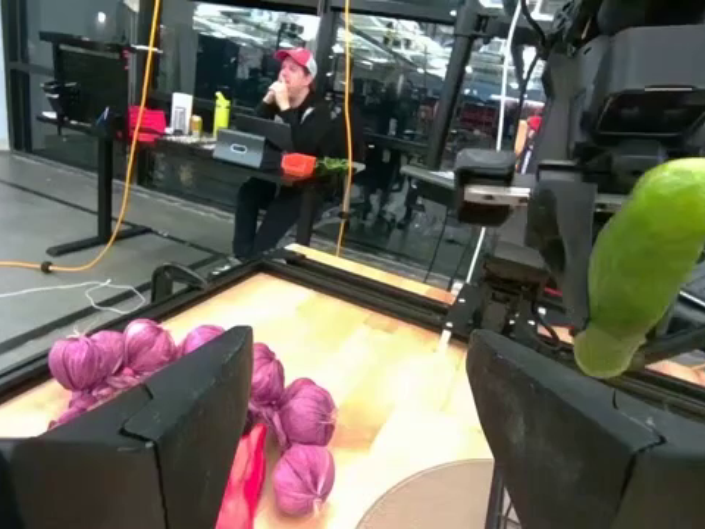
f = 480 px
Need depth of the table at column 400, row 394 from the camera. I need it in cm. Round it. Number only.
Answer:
57
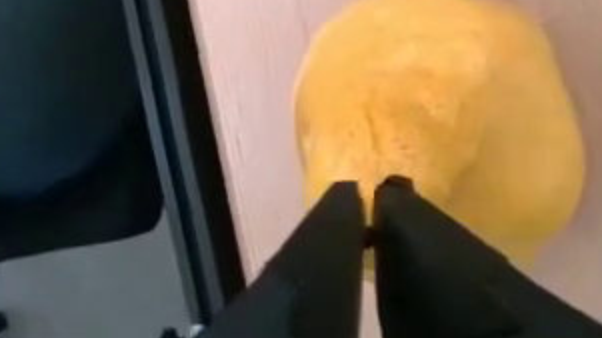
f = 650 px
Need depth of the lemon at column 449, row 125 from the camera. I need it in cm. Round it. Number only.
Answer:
13
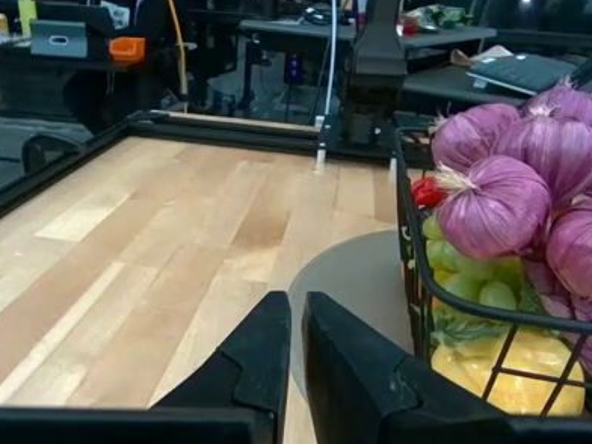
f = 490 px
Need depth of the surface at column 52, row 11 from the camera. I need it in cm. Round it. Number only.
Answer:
189
